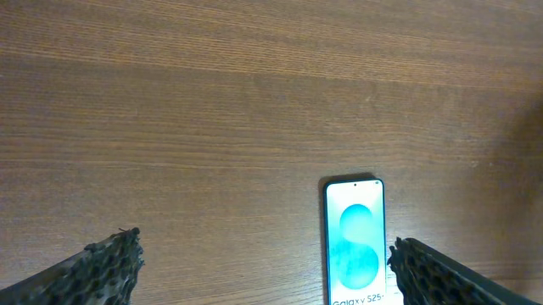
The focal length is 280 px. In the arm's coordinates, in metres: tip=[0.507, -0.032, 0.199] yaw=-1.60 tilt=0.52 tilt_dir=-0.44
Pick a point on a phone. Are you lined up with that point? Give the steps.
Phone: at (353, 197)
Spot straight below the gripper: (228, 187)
Error right in the image ~ 0.144 m
Error up in the image ~ -0.013 m
Image right, in the arm's axes = (cos(yaw), sin(yaw)) = (cos(-1.60), sin(-1.60)) = (-0.029, -1.000)
Image up, in the arm's axes = (-sin(yaw), cos(yaw)) = (1.000, -0.029)
Move = error right * image right + error up * image up = 0.144 * (-0.029, -1.000) + (-0.013) * (1.000, -0.029) = (-0.017, -0.144) m
New position = tip + move = (0.507, -0.032) + (-0.017, -0.144) = (0.490, -0.176) m
Distance to move = sqrt((-0.017)**2 + (-0.144)**2) = 0.145 m
Lined up (within 0.02 m)? 0.145 >= 0.02, so no
